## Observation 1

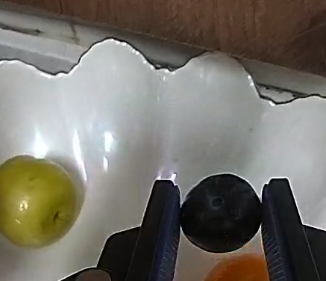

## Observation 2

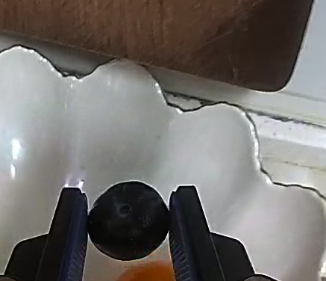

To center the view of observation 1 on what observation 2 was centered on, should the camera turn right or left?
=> right
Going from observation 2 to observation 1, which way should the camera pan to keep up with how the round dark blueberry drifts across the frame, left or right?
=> right
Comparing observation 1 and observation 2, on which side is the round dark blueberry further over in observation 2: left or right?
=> left
